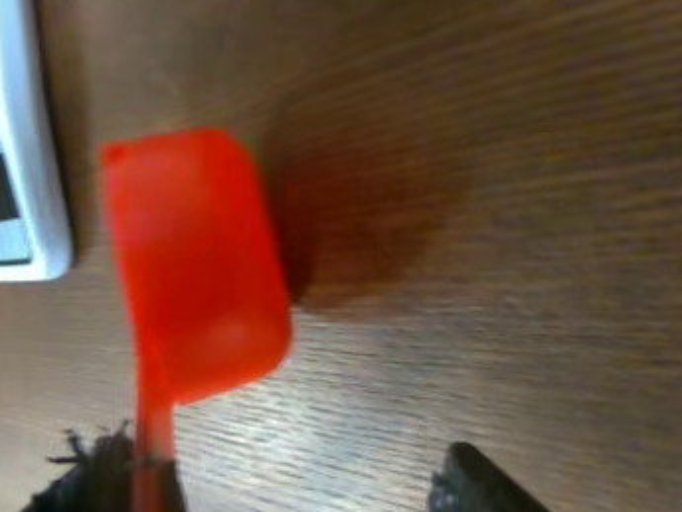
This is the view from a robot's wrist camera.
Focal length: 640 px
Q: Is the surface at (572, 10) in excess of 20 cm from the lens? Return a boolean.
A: False
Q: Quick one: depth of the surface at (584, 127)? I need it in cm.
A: It's 11.1 cm away.
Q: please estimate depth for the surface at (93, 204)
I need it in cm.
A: Roughly 21.9 cm.
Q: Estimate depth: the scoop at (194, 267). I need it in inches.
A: The scoop at (194, 267) sits about 4.9 in away.
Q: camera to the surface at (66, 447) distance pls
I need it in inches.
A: It's about 10.3 in away.
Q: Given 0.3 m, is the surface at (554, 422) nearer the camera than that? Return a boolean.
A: True
